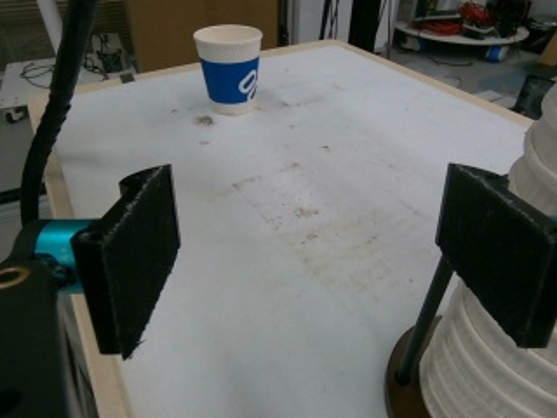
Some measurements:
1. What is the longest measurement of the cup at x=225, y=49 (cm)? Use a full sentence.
Measured end to end, the cup at x=225, y=49 is approximately 11.1cm.
